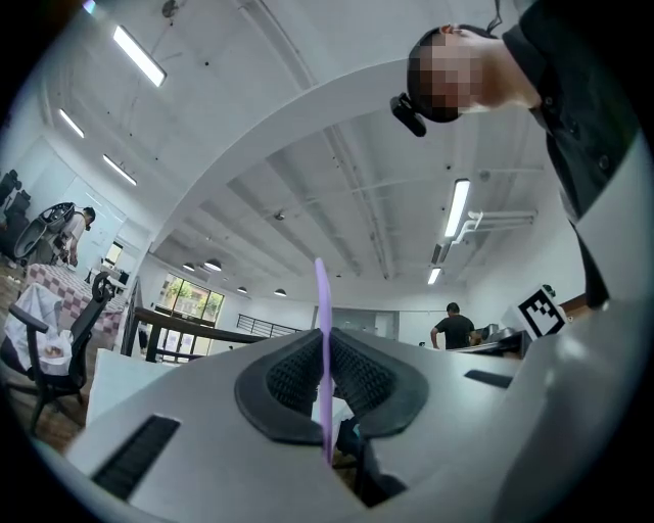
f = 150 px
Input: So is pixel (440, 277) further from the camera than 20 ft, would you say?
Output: no
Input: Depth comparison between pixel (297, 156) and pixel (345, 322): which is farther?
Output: pixel (345, 322)
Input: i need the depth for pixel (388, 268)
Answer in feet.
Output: 15.5 ft
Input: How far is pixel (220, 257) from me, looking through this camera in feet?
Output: 19.9 ft
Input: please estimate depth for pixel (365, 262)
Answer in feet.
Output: 16.9 ft
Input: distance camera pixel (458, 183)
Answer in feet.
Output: 4.5 ft
